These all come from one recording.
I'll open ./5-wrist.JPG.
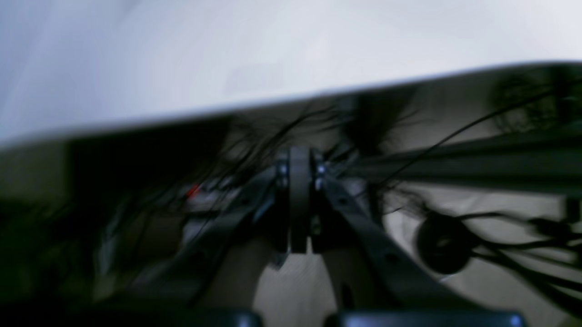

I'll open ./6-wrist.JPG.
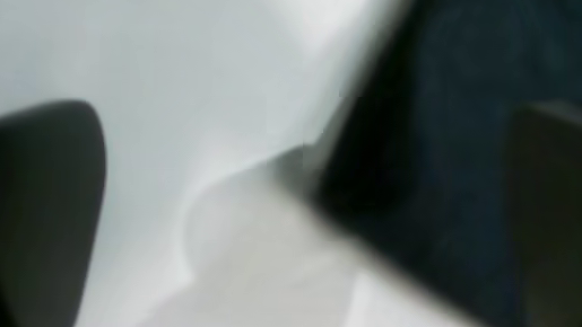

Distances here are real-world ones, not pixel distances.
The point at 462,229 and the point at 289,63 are 6 centimetres apart.
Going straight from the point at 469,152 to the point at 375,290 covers 4 centimetres.
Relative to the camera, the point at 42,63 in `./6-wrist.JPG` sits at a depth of 12 centimetres.
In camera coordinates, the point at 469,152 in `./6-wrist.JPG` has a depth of 15 centimetres.
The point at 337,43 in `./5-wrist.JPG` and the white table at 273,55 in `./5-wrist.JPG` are 4 centimetres apart.
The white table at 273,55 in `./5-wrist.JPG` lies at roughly 14 centimetres from the camera.
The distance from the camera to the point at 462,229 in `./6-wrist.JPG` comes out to 15 centimetres.
